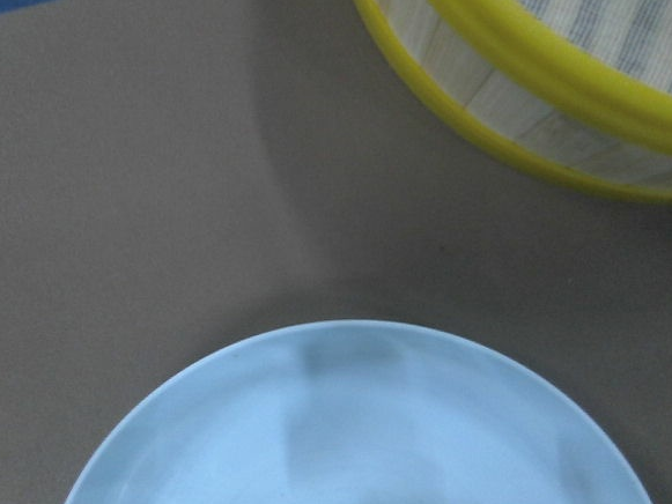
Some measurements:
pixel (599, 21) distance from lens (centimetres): 16
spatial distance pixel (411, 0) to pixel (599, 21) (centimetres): 6
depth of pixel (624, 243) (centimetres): 18
